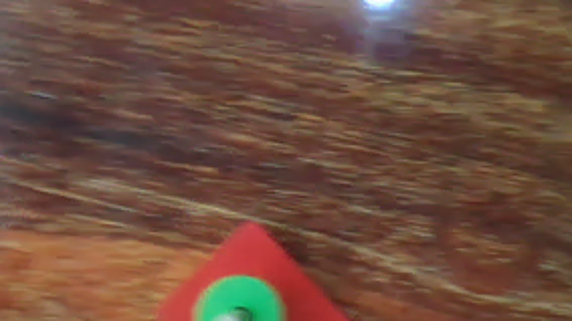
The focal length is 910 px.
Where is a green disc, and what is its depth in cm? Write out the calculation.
Pixel: (239, 315)
Endpoints: (195, 318), (283, 318)
Size in pixels = 283 - 195 = 88 px
True size ≈ 3.5 cm
Distance from the camera = focal length · true size / size in pixels = 910 · 3.5 / 88 = 36.2 cm
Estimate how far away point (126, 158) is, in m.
0.39
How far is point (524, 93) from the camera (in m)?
0.42
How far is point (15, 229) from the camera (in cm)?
38.4
